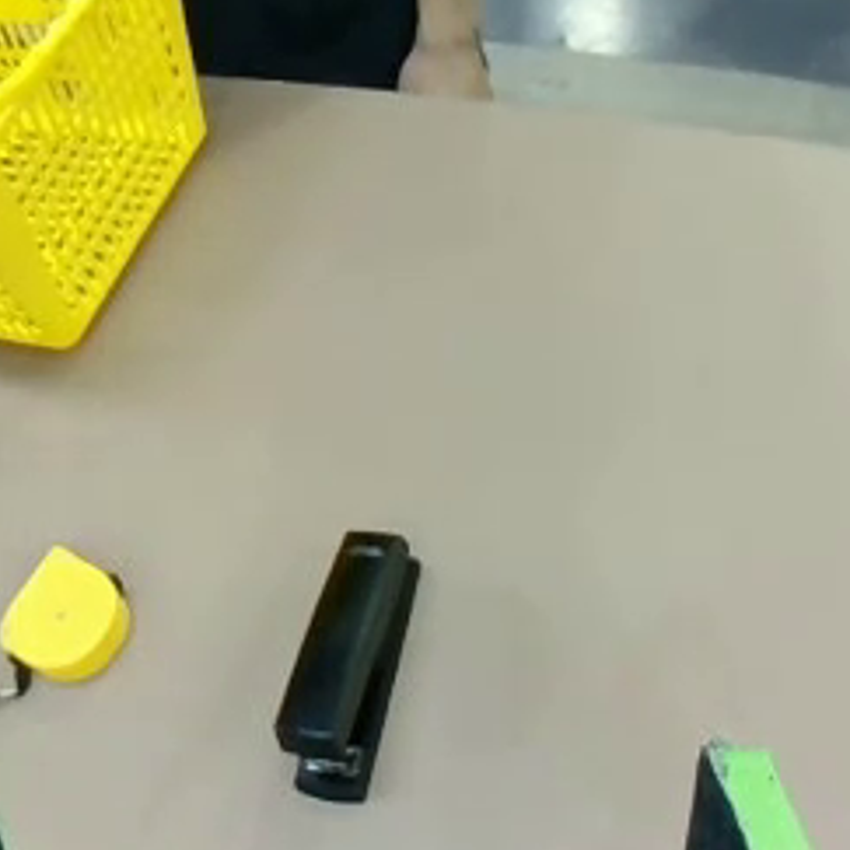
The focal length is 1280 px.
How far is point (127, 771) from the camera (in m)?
0.572
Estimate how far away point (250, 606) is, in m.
0.609
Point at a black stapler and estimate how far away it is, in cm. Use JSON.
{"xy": [351, 648], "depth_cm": 53.4}
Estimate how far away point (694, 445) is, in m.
0.598
